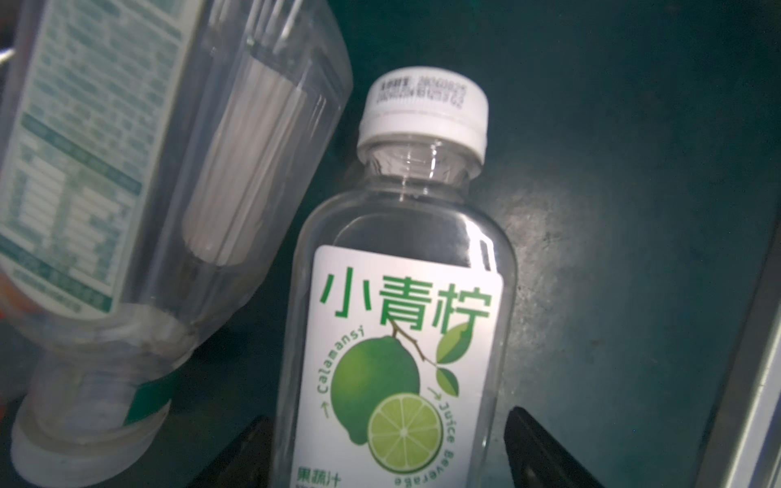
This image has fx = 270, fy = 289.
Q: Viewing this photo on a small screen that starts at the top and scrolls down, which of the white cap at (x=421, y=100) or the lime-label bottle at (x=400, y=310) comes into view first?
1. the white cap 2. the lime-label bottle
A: 1
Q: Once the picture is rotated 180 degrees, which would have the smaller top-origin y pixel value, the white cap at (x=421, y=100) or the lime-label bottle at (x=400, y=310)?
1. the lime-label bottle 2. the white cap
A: 1
